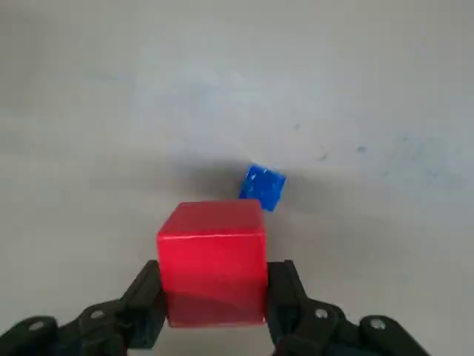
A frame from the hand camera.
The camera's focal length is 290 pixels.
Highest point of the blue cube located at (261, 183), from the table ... 3.5 cm
